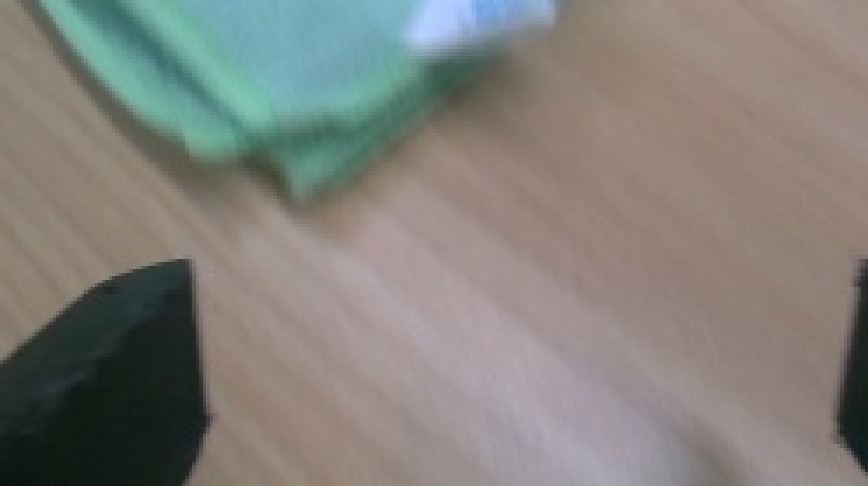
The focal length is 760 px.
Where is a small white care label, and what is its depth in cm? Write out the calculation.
Position in the image: (488, 5)
Edges: (417, 11), (557, 6)
Size in the image = sqrt((557 - 417)^2 + (11 - 6)^2) = 140 px
True size ≈ 2.9 cm
Distance from the camera = focal length * true size / size in the image = 760 * 2.9 / 140 = 15.7 cm
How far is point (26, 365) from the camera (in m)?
0.068
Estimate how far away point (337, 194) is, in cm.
15.5
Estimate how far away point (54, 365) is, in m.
0.067
